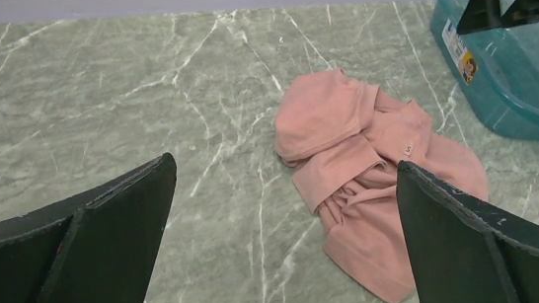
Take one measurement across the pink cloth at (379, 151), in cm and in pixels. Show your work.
Real size ≈ 18.7 cm
Opposite edges: (322, 223), (417, 105)
Apparent size = sqrt((417 - 322)^2 + (223 - 105)^2) = 151 px
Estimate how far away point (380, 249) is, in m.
0.397
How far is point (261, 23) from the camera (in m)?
0.656
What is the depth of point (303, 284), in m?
0.393
